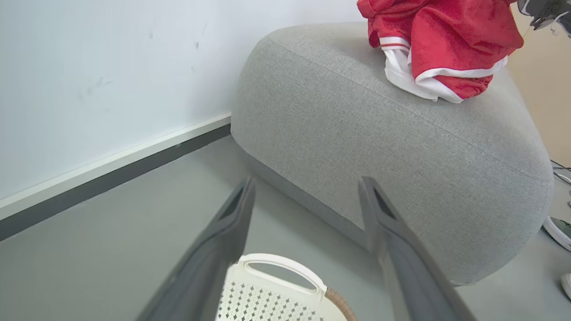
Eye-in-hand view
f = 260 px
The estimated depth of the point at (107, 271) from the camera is 0.390 metres.
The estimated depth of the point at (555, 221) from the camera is 0.730 metres.
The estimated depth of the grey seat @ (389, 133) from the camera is 0.377 metres.
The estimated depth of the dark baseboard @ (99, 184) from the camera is 0.471 metres.
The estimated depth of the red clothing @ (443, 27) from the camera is 0.369 metres.
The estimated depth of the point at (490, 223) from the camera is 0.334 metres.
